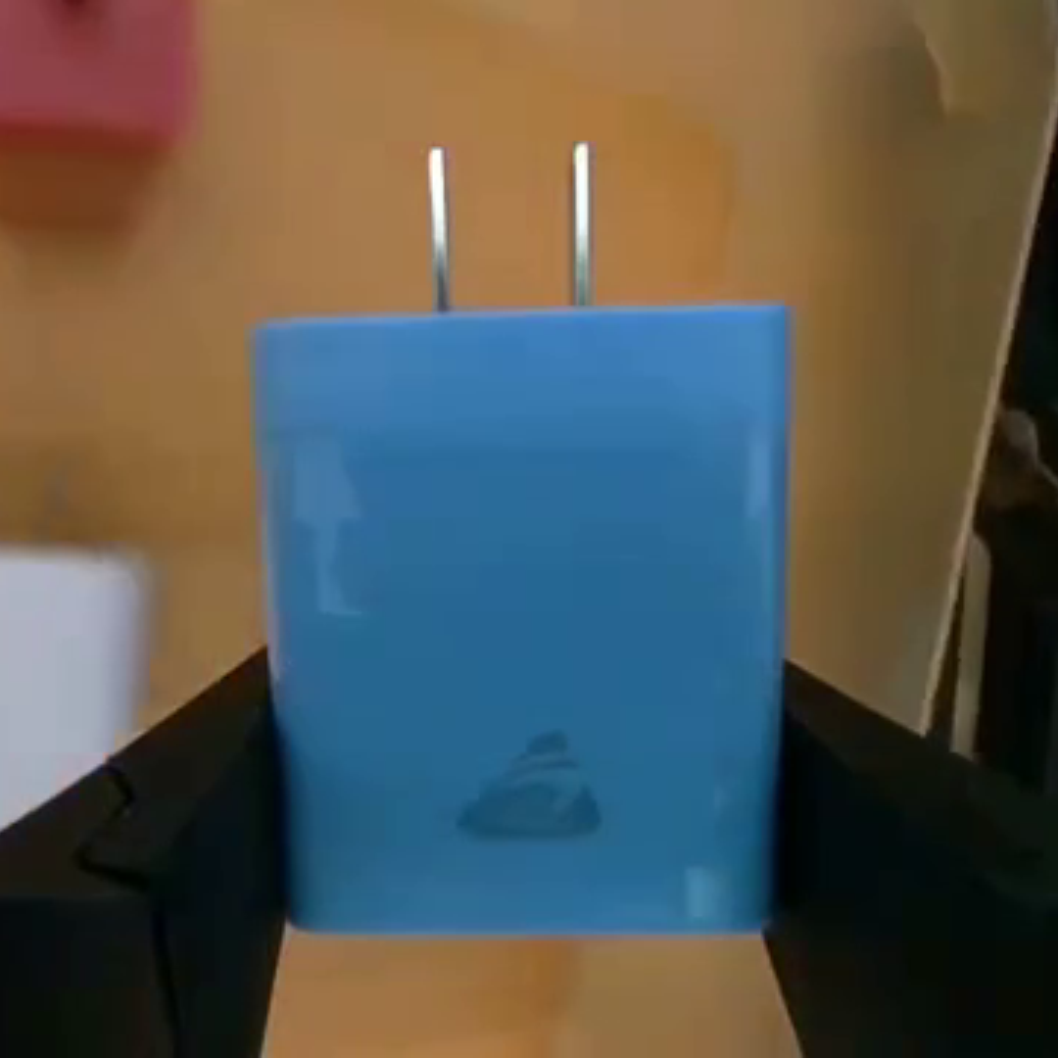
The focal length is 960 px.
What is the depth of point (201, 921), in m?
0.07
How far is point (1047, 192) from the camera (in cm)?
23.1
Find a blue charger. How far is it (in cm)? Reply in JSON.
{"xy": [527, 456], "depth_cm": 7.5}
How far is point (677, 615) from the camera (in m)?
0.08
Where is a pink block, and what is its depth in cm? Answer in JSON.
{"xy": [69, 69], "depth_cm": 14.2}
